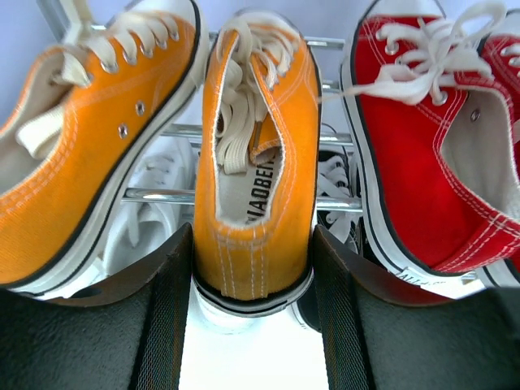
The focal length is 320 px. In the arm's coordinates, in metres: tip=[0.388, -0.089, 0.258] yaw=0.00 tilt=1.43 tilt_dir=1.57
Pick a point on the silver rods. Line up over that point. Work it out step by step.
Silver rods: at (163, 196)
Where the gripper would land: (253, 235)
Gap right in the image: about -0.058 m
Gap up in the image: about 0.050 m
Image right, in the arm's axes = (cos(yaw), sin(yaw)) = (cos(0.00), sin(0.00)) = (1.000, 0.000)
Image up, in the arm's axes = (-sin(yaw), cos(yaw)) = (0.000, 1.000)
Move = gap right * image right + gap up * image up = -0.058 * (1.000, 0.000) + 0.050 * (0.000, 1.000) = (-0.058, 0.050) m
Target = tip + move = (0.388, -0.089) + (-0.058, 0.050) = (0.330, -0.039) m
Distance to move = sqrt((-0.058)^2 + 0.050^2) = 0.077 m
Lined up to begin with (within 0.02 m)? 0.077 >= 0.02, so no
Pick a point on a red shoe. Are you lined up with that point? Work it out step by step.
Red shoe: at (431, 155)
Where the gripper would land: (253, 235)
Gap right in the image: about 0.102 m
Gap up in the image: about 0.052 m
Image right, in the arm's axes = (cos(yaw), sin(yaw)) = (cos(0.00), sin(0.00)) = (1.000, 0.000)
Image up, in the arm's axes = (-sin(yaw), cos(yaw)) = (0.000, 1.000)
Move = gap right * image right + gap up * image up = 0.102 * (1.000, 0.000) + 0.052 * (0.000, 1.000) = (0.102, 0.052) m
Target = tip + move = (0.388, -0.089) + (0.102, 0.052) = (0.490, -0.037) m
Distance to move = sqrt(0.102^2 + 0.052^2) = 0.114 m
Lined up (within 0.02 m)? 0.114 >= 0.02, so no
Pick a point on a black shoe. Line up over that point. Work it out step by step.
Black shoe: at (333, 183)
Where the gripper would land: (253, 235)
Gap right in the image: about 0.089 m
Gap up in the image: about 0.123 m
Image right, in the arm's axes = (cos(yaw), sin(yaw)) = (cos(0.00), sin(0.00)) = (1.000, 0.000)
Image up, in the arm's axes = (-sin(yaw), cos(yaw)) = (0.000, 1.000)
Move = gap right * image right + gap up * image up = 0.089 * (1.000, 0.000) + 0.123 * (0.000, 1.000) = (0.089, 0.123) m
Target = tip + move = (0.388, -0.089) + (0.089, 0.123) = (0.477, 0.034) m
Distance to move = sqrt(0.089^2 + 0.123^2) = 0.152 m
Lined up to begin with (within 0.02 m)? 0.152 >= 0.02, so no
